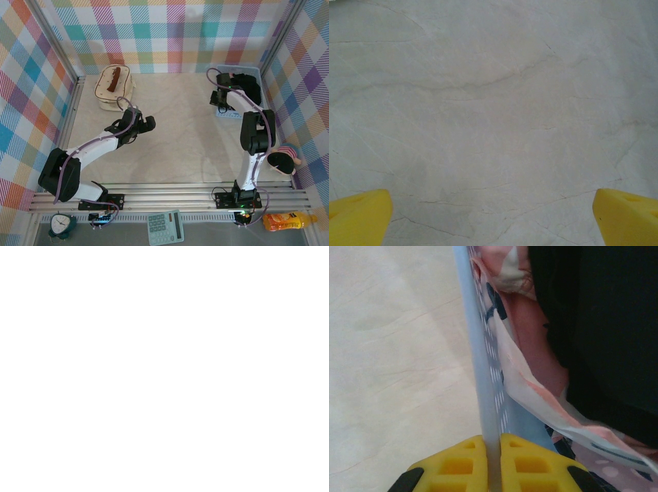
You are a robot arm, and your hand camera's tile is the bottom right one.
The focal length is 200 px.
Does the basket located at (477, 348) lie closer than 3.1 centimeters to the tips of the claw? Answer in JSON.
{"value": false}
